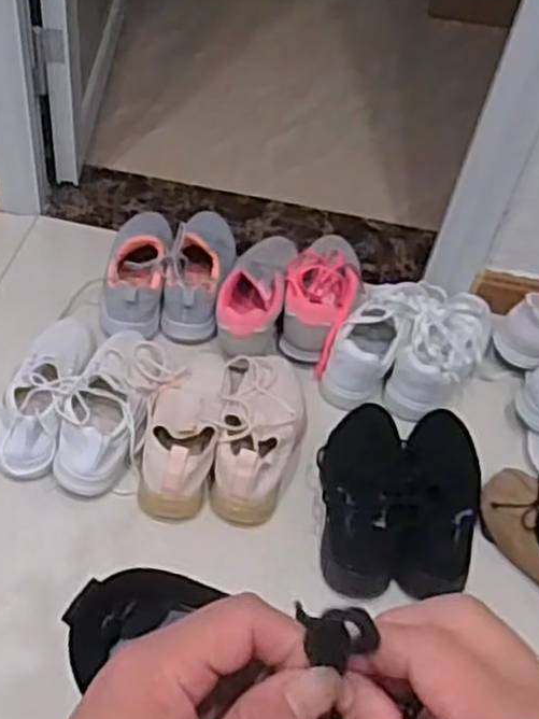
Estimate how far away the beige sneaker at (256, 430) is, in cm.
100.1
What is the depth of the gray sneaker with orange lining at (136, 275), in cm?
117.3
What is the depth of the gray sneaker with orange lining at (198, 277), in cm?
118.4
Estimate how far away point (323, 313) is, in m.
1.13
